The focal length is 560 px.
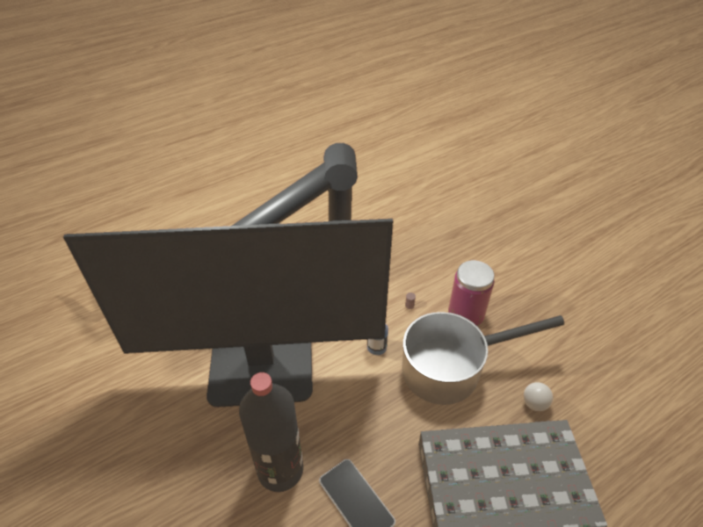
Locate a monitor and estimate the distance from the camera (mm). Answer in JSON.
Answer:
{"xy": [242, 294], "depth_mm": 1011}

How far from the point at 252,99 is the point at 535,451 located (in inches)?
58.86

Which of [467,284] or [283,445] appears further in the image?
[467,284]

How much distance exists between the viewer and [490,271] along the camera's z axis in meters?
1.207

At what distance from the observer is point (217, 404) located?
3.719 ft

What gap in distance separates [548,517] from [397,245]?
2.432 feet

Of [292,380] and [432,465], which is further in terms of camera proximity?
[292,380]

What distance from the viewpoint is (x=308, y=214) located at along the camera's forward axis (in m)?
1.548

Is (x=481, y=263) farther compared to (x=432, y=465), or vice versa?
(x=481, y=263)

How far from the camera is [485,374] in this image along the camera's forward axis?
1.194m

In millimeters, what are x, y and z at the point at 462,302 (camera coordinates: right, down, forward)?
(245, 86, 1223)

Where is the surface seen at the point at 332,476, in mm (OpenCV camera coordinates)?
(-35, 397, 1033)

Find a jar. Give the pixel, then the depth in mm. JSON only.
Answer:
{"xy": [472, 291], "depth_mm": 1190}

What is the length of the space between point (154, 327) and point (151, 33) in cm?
173.4

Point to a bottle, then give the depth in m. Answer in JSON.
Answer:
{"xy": [271, 434], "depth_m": 0.858}

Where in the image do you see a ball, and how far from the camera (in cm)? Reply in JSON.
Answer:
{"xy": [538, 396], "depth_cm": 109.9}

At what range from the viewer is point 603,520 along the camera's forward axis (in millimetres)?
935

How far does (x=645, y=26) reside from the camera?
7.804ft

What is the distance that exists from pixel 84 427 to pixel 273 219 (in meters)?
0.562

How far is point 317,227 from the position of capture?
2.966 ft

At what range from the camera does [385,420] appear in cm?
112.1
